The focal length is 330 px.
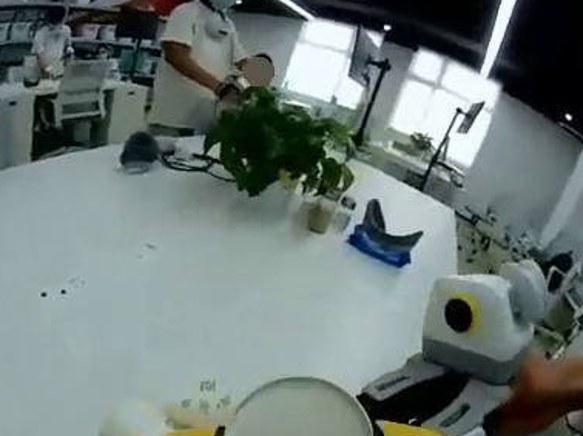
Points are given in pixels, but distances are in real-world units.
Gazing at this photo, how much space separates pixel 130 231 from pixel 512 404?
2.154ft

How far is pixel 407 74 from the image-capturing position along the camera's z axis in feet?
16.76

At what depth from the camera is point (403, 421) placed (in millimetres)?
176

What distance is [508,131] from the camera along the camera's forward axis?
434.9 centimetres

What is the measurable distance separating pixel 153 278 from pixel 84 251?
148 mm

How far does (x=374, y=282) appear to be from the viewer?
71.4cm

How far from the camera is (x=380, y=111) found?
214.40 inches

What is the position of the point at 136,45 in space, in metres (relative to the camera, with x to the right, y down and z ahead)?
(-1.908, -2.274, 3.381)

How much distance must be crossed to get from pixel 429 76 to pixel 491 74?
3.615 feet

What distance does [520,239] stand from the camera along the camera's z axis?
3.49 m

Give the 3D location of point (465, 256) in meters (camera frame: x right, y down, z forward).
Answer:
(2.041, 0.384, 3.442)

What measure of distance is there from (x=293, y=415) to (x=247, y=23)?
703.6cm

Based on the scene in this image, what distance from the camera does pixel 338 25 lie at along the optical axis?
525.5cm

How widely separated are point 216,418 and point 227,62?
161.6cm

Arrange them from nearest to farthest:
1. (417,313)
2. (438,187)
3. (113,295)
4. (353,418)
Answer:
(353,418) < (113,295) < (417,313) < (438,187)

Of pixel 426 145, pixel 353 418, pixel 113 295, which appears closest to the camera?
pixel 353 418

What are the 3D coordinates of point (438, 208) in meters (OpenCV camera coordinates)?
(0.808, -0.075, 1.678)

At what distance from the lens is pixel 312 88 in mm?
5662

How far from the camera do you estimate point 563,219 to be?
344.2 cm

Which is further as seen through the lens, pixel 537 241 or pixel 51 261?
pixel 537 241

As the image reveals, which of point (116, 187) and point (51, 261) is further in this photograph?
point (116, 187)

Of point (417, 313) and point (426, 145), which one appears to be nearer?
point (417, 313)

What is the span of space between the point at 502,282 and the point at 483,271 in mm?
3690
